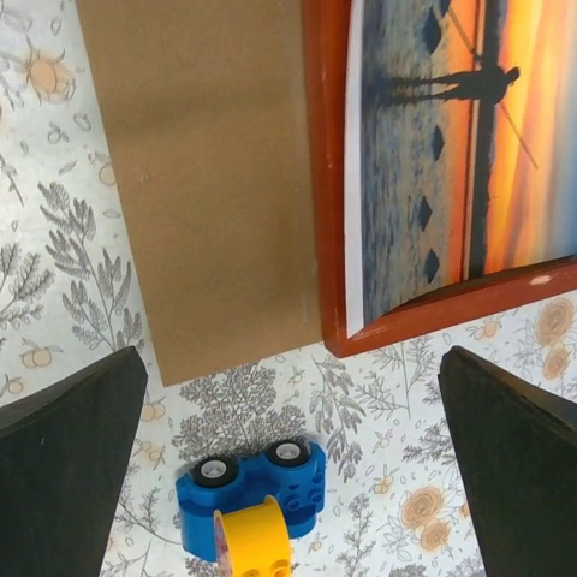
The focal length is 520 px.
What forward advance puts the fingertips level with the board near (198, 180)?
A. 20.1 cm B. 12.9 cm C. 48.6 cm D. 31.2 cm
B
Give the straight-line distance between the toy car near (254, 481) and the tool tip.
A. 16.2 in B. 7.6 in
B
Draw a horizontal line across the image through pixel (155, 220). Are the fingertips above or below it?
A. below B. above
A
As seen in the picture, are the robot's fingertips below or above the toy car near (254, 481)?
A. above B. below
A
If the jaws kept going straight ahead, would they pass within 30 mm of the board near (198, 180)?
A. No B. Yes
A
